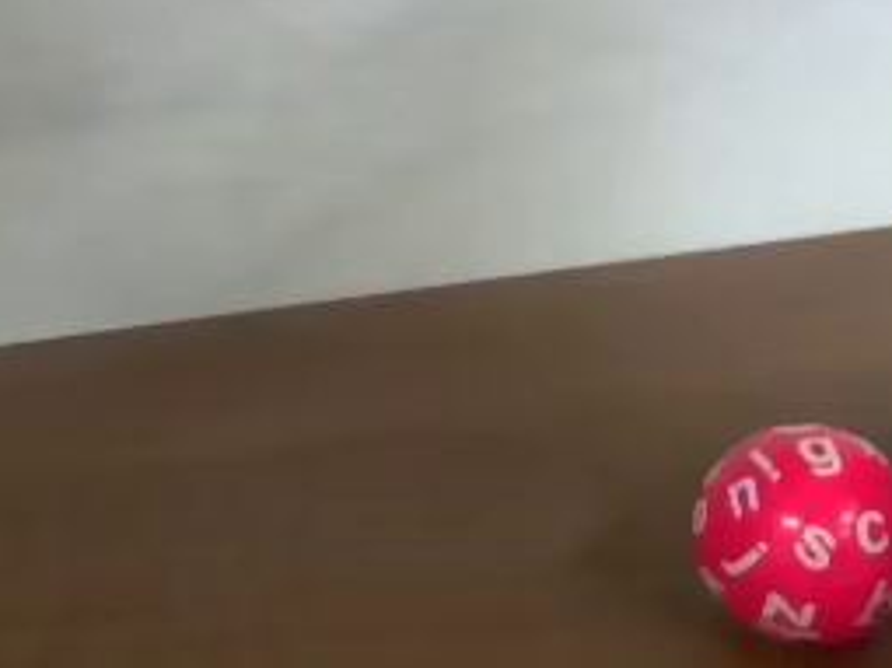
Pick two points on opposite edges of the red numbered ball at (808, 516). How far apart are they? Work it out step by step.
True span ~ 6.1 cm
Opposite edges: (808, 428), (808, 638)
Span in pixels = 638 - 428 = 210 px
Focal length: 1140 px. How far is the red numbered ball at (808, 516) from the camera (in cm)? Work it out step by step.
Distance from the camera = focal length * true span / span in pixels = 1140 * 6.1 / 210 = 33.1 cm
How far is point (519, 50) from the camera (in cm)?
57.1
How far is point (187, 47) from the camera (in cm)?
57.6
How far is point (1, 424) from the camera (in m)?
0.564
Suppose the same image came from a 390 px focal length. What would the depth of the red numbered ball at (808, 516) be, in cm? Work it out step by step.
Distance from the camera = focal length * true span / span in pixels = 390 * 6.1 / 210 = 11.3 cm
